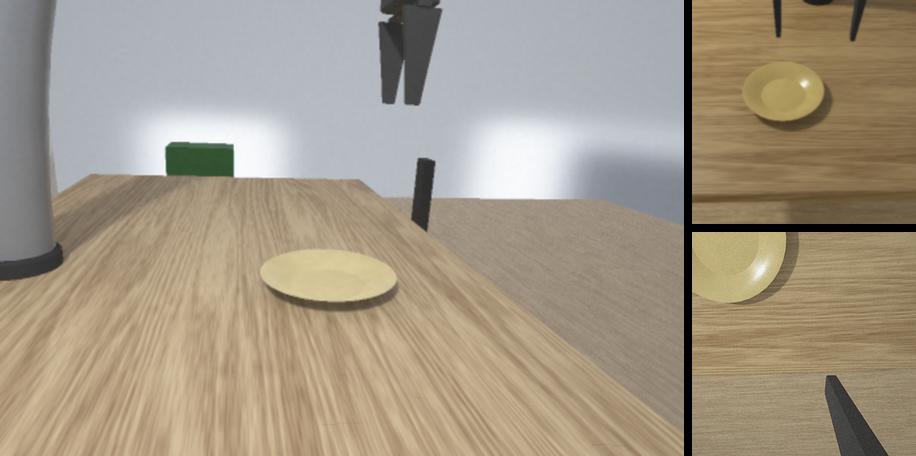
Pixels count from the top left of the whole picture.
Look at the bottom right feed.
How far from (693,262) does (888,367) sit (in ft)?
1.097

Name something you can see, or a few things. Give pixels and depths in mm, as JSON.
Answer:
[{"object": "plate", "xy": [724, 262], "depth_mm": 319}]

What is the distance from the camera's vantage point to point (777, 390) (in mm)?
1549

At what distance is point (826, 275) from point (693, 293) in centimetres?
18.7

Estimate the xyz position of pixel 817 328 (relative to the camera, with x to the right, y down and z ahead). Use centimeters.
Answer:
(2.0, -2.4, 37.8)

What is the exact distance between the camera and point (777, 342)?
15.05 inches

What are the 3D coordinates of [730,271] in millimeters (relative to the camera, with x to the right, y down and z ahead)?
(-100, -97, 325)

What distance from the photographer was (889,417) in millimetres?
1723

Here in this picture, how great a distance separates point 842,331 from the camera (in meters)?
0.385

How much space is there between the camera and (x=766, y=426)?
1.671 metres

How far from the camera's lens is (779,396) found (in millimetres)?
1569

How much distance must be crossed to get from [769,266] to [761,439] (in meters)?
1.617

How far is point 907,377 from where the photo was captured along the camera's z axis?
5.224ft

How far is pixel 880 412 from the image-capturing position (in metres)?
1.698

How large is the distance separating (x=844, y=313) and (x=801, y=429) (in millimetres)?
1475
